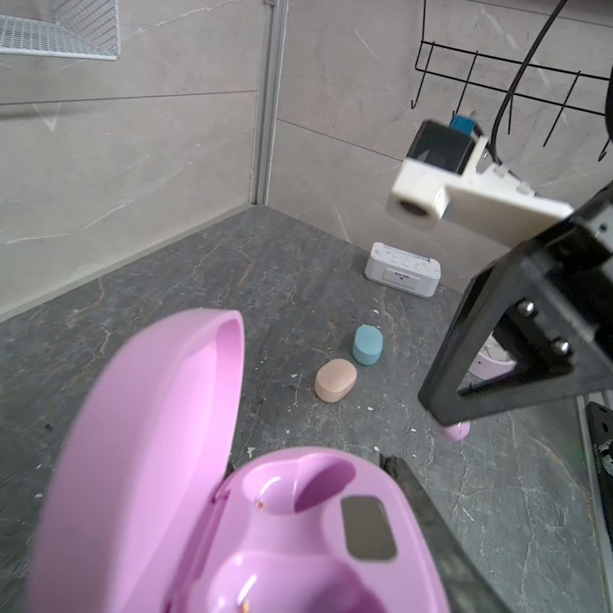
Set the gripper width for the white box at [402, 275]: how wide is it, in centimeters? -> 8cm
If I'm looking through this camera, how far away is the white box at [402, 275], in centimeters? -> 65cm
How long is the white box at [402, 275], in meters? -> 0.14m
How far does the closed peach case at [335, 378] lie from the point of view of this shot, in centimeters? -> 43cm
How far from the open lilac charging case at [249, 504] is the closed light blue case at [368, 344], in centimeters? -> 43cm
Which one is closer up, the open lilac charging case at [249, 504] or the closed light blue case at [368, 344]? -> The open lilac charging case
